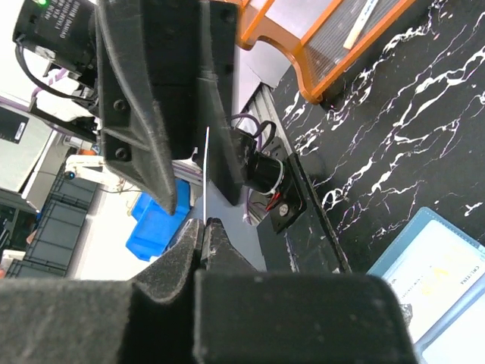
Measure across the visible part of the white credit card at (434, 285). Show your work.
Actual span ≈ 5.6 cm
Edge pixels: (402, 254), (453, 303)
Span in the image = √((453 - 402)² + (303 - 254)²) = 71 px
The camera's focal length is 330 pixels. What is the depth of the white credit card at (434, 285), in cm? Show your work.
Distance from the camera = focal length · actual span / span in the image = 330 · 5.6 / 71 = 26.0 cm
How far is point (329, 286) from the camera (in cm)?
3.3
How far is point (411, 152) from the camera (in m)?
0.347
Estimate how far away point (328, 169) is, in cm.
46.0
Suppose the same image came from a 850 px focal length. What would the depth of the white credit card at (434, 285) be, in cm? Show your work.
Distance from the camera = focal length · actual span / span in the image = 850 · 5.6 / 71 = 67.0 cm
